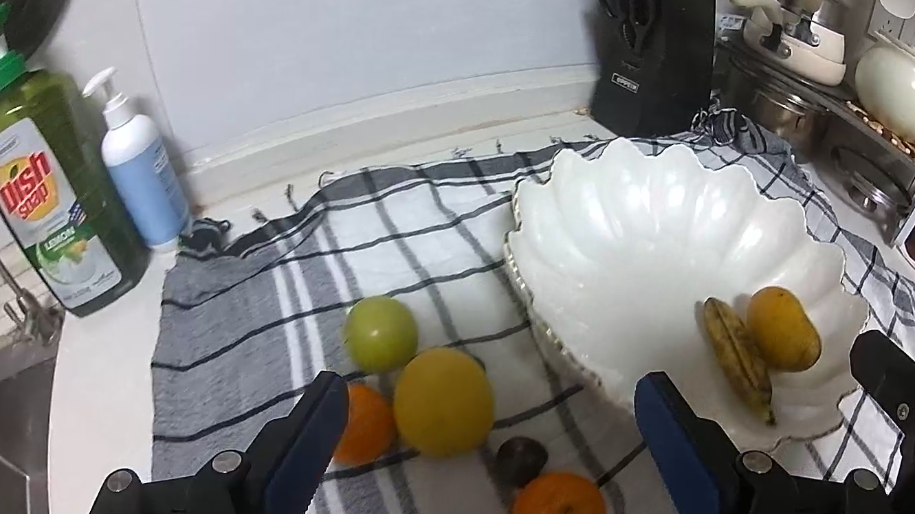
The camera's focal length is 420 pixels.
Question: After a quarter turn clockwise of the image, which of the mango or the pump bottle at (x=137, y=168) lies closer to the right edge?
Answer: The pump bottle.

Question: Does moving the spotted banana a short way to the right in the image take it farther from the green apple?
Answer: Yes.

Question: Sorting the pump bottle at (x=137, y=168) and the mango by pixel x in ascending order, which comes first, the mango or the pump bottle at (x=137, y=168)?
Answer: The pump bottle.

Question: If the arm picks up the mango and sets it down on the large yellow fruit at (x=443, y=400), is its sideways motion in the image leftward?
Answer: Yes.

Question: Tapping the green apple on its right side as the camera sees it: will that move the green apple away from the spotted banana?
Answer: Yes.

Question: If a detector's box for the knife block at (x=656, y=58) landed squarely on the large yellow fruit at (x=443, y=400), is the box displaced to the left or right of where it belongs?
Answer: Left.

